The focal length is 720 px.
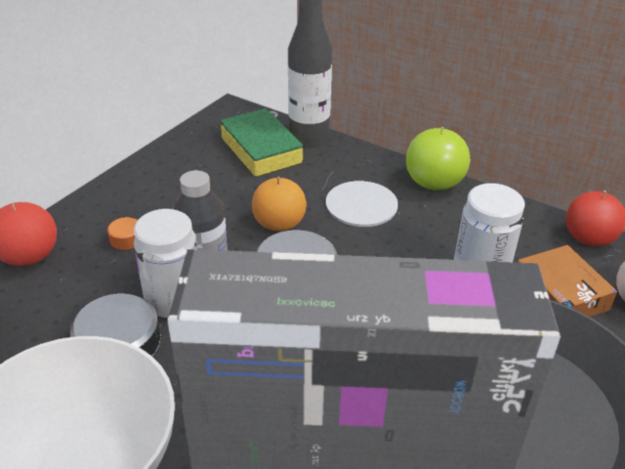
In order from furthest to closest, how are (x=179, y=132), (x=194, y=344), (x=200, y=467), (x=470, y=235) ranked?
(x=179, y=132) > (x=470, y=235) > (x=200, y=467) > (x=194, y=344)

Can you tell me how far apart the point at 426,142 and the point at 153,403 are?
0.48m

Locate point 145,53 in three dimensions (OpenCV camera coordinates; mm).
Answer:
(-644, -701, 2772)

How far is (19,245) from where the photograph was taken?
30.83 inches

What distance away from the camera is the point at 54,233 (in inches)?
32.10

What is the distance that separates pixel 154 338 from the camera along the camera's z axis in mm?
713

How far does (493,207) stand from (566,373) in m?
0.18

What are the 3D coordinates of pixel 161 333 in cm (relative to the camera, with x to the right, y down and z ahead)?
(-15.7, 10.3, 74.7)

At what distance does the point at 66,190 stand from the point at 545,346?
1.92m

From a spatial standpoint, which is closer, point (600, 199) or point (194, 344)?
point (194, 344)

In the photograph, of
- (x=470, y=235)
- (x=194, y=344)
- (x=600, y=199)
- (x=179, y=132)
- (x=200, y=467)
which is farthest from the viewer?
(x=179, y=132)

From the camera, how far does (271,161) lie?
0.97m

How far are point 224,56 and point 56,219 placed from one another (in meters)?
1.99

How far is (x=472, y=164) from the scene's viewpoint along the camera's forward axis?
1.23 meters

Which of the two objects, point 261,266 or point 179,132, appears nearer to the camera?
point 261,266

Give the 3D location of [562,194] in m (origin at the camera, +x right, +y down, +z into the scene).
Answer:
(0.406, -0.064, 1.161)

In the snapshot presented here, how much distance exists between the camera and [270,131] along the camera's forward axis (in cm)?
100.2

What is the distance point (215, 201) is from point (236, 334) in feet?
1.37

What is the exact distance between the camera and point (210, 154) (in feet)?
3.31

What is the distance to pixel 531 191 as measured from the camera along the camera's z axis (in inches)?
46.82

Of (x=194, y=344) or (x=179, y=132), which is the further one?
(x=179, y=132)

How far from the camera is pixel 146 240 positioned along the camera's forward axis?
0.70 m

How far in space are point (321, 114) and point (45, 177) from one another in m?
1.38
